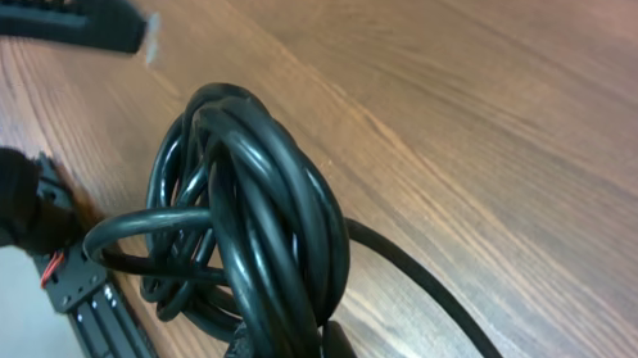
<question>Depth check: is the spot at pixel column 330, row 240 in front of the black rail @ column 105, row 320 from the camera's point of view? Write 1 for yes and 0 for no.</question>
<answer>1</answer>
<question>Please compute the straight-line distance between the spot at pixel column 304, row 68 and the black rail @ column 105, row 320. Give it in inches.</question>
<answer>16.0 inches</answer>
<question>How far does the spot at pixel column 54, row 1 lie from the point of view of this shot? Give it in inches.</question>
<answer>4.8 inches</answer>
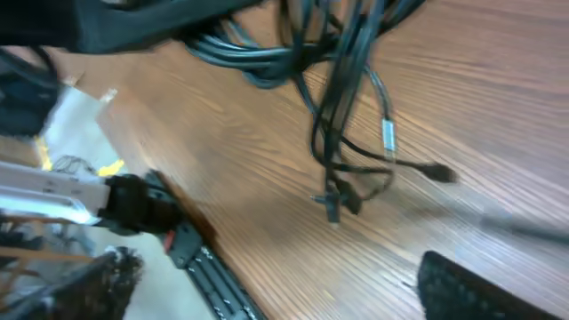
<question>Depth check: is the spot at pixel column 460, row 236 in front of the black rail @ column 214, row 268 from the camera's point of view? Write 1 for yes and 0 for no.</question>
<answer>1</answer>
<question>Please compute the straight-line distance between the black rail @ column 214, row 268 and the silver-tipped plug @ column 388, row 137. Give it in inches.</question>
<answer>13.6 inches</answer>
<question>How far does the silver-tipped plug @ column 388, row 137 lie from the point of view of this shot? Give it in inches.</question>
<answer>17.3 inches</answer>
